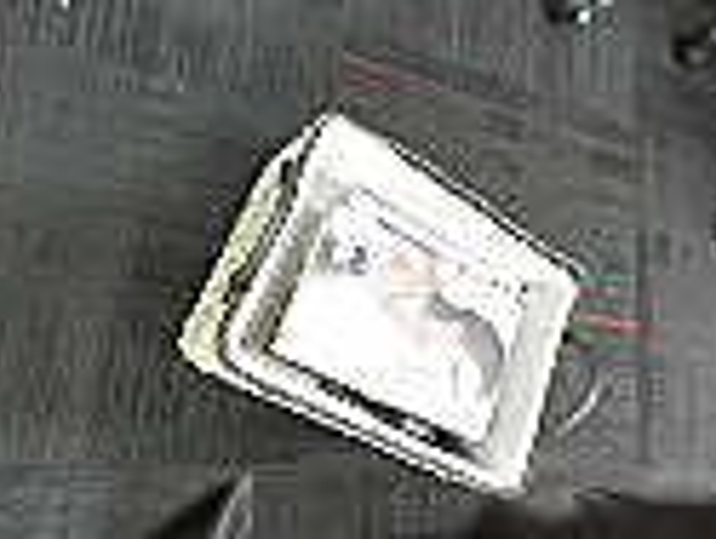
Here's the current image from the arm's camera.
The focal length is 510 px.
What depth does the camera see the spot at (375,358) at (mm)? The spot at (375,358) sits about 557 mm away.
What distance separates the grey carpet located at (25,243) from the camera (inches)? It's about 21.0 in away.
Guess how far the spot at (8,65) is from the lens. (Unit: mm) Roughly 547 mm from the viewpoint.
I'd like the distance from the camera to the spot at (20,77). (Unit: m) Its depth is about 0.551 m.
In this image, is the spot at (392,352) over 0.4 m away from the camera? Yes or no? yes
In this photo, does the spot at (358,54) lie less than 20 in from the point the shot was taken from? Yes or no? no
